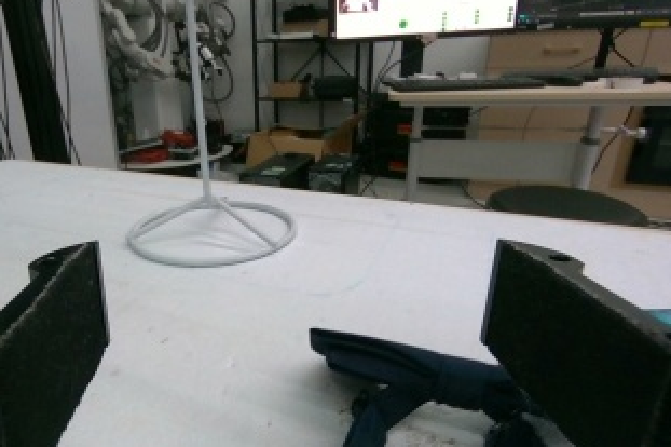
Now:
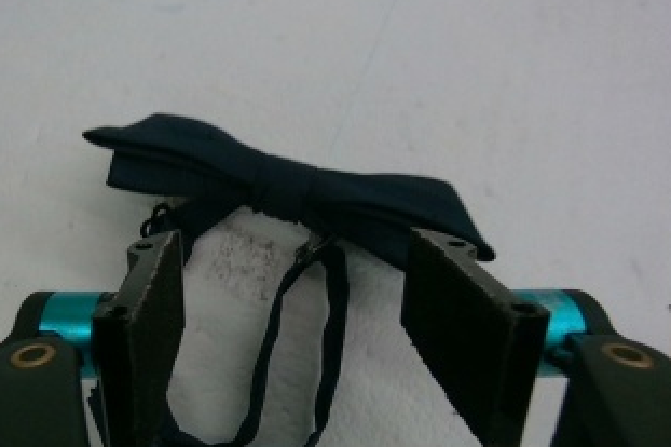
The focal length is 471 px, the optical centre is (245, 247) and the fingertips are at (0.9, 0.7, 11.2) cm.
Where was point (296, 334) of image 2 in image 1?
out of view
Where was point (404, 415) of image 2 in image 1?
out of view
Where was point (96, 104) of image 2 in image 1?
[276, 345]
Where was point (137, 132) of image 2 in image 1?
[343, 333]
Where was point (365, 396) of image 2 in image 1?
out of view
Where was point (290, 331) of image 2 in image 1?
out of view
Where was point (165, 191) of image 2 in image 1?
[369, 375]
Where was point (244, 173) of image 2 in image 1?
[431, 363]
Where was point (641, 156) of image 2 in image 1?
out of view
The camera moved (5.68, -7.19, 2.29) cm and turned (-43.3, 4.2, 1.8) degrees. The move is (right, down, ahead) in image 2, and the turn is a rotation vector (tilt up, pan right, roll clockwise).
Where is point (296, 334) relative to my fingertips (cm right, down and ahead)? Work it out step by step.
In image 1: out of view, so can't triangulate
Estimated depth ≈ 15.0 cm
Right of the camera = (x - centre x) * depth / focal length = (296 - 245) * 15.0 / 471 = 1.6 cm
Down from the camera = (y - centre y) * depth / focal length = (334 - 247) * 15.0 / 471 = 2.8 cm
From the fingertips = (right, down, depth) - fingertips = (1.6, 2.8, 15.0) - (0.9, 0.7, 11.2) = (0.7, 2.1, 3.8) cm
Is that point where the fingertips would close? no
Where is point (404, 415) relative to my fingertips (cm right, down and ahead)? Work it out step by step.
In image 1: out of view, so can't triangulate
Estimated depth ≈ 13.9 cm
Right of the camera = (x - centre x) * depth / focal length = (404 - 245) * 13.9 / 471 = 4.7 cm
Down from the camera = (y - centre y) * depth / focal length = (415 - 247) * 13.9 / 471 = 5.0 cm
From the fingertips = (right, down, depth) - fingertips = (4.7, 5.0, 13.9) - (0.9, 0.7, 11.2) = (3.8, 4.3, 2.7) cm
Is that point where the fingertips would close? no
